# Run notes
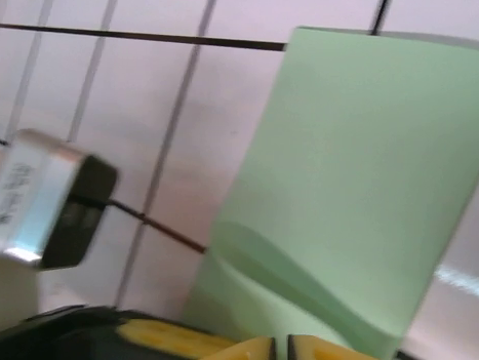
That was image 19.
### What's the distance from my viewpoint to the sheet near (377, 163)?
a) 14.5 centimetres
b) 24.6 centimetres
a

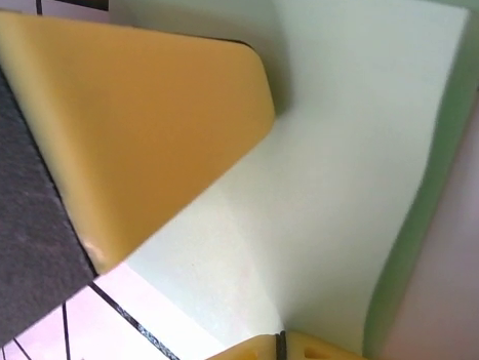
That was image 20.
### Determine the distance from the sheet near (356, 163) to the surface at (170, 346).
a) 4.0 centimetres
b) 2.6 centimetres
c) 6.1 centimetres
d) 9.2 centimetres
d

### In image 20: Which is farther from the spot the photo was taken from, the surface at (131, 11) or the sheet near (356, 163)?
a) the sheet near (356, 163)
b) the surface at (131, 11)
b

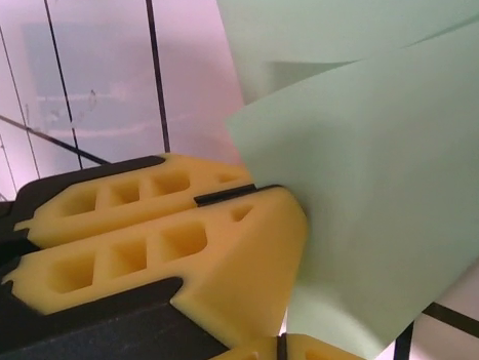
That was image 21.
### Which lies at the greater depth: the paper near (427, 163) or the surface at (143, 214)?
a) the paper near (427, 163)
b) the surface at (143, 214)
b

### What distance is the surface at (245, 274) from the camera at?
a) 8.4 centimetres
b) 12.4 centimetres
a

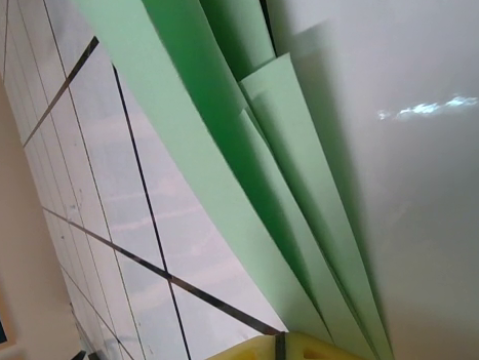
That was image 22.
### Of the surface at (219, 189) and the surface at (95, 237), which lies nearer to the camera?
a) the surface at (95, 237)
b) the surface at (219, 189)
b

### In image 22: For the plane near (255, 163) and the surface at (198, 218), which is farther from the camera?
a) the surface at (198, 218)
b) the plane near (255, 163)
a

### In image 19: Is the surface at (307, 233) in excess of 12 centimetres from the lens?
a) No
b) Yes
b

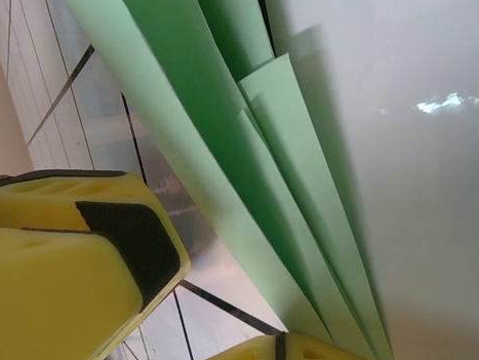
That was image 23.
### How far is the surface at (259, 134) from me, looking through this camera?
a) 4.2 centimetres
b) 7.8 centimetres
b

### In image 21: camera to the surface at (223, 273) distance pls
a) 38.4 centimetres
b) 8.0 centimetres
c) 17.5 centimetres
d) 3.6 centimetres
b

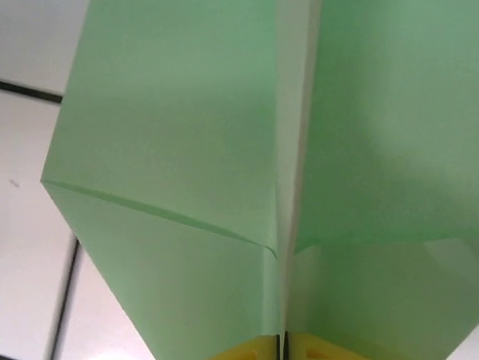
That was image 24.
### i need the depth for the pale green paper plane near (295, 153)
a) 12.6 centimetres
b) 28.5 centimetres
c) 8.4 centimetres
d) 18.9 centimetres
a

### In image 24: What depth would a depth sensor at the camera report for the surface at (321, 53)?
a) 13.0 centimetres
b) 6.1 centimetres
a

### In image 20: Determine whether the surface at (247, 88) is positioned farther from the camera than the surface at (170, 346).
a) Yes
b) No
b

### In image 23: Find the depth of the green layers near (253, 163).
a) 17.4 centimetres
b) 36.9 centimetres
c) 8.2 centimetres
c

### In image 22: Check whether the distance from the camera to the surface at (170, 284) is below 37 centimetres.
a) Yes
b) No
a

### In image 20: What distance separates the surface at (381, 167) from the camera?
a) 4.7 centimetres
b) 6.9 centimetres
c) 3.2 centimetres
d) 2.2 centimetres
b

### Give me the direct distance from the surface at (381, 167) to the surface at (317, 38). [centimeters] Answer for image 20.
2.5 centimetres

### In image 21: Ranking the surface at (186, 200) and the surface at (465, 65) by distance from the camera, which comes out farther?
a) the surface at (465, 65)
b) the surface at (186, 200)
b

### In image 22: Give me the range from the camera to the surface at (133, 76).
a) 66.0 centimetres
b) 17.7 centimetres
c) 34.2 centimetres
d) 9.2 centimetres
d

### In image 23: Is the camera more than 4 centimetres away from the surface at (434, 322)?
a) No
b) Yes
b

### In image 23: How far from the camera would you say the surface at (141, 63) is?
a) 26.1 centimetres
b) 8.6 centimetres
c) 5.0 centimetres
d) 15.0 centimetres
b

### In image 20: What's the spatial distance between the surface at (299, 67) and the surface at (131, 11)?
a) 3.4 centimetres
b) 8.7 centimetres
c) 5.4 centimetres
c

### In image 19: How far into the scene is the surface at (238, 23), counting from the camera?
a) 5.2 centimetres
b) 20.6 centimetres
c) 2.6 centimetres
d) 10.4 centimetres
b

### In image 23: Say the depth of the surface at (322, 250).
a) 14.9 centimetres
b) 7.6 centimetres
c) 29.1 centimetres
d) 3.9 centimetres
b

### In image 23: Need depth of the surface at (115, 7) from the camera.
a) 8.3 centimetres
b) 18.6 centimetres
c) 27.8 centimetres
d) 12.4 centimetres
a

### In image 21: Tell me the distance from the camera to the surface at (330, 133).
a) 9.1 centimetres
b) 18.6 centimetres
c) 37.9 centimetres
a

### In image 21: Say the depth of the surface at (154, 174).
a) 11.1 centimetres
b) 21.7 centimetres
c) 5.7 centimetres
a

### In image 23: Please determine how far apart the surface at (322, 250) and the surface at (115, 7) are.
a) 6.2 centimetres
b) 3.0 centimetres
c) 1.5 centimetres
a

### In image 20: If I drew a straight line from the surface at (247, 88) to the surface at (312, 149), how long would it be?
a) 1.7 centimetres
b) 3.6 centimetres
a

